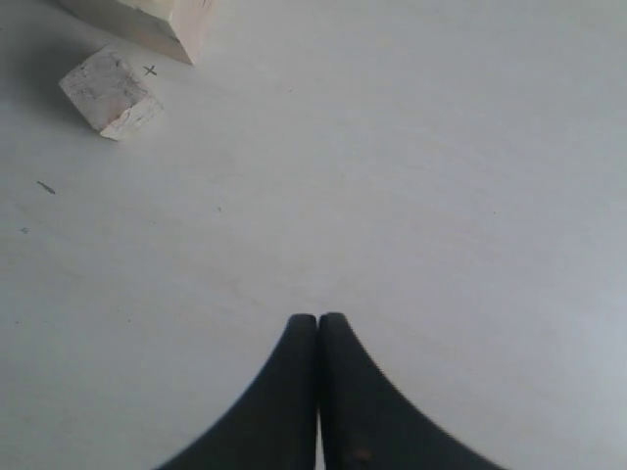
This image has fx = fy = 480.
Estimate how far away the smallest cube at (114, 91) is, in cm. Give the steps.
Actual span ≈ 4.0 cm
Endpoints: (84, 116), (136, 75)
Apparent span = √((136 - 84)² + (116 - 75)²) = 66 px
Distance from the camera = focal length × actual span / apparent span = 480 × 4.0 / 66 = 29.1 cm
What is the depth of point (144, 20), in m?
0.27
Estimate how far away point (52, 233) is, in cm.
33.3
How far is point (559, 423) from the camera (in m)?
0.36
